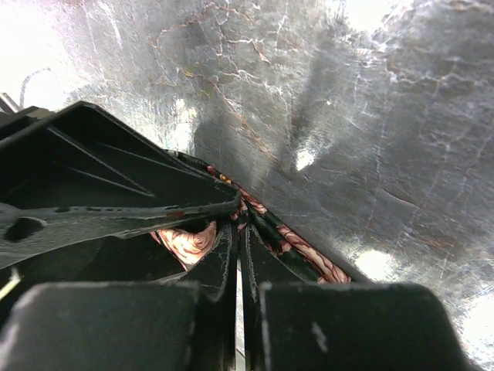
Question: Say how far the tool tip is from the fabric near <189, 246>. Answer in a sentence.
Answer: Measured at the fingertips, my distance to the fabric near <189, 246> is 3.2 centimetres.

